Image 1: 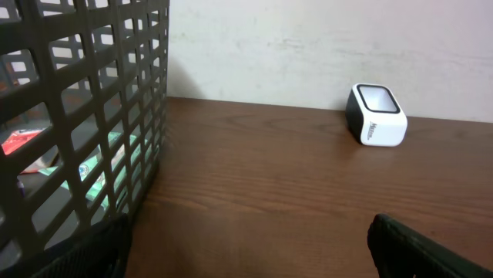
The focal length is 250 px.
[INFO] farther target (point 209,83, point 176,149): point 209,83
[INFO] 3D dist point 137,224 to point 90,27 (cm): 22.6
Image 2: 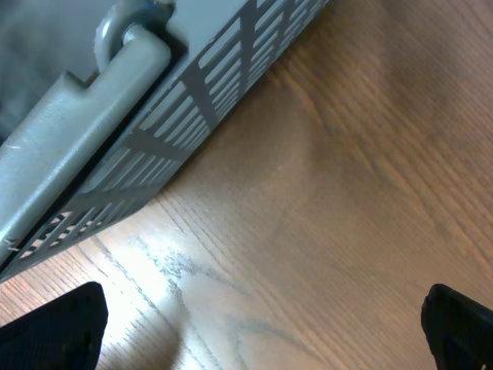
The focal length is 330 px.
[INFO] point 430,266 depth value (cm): 34.2
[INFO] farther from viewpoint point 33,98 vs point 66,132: point 33,98
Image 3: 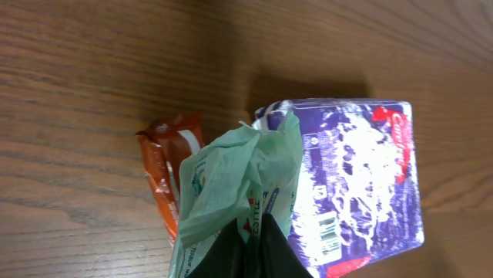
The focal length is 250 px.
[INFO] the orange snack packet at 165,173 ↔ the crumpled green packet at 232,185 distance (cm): 8.3
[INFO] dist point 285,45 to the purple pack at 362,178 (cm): 12.7
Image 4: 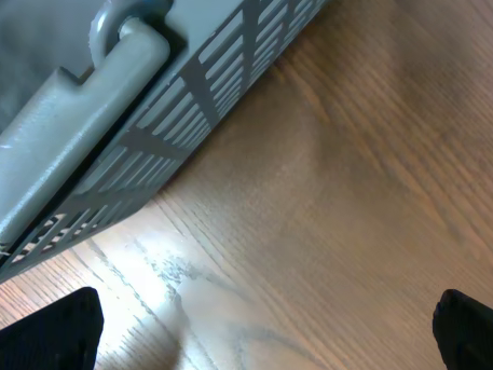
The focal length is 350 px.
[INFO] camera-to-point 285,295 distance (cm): 34.5
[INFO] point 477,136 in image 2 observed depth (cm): 34.4
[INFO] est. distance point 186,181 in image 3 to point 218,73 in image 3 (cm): 11.2
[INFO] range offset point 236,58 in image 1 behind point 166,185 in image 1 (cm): 21.9
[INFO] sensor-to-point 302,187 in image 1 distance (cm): 36.9
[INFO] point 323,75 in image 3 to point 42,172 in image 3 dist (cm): 22.7
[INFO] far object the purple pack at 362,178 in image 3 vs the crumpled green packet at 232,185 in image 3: purple pack
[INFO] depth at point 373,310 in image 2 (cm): 34.3
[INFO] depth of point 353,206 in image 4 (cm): 34.5
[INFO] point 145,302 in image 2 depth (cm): 34.9
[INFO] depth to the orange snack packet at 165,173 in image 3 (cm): 15.6
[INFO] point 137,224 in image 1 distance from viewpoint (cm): 29.0
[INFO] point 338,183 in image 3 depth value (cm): 16.4
